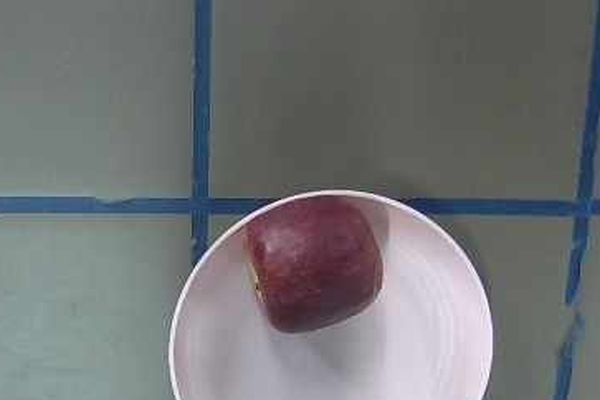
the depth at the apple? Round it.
Roughly 16 inches from the viewpoint.
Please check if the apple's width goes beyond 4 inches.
nope
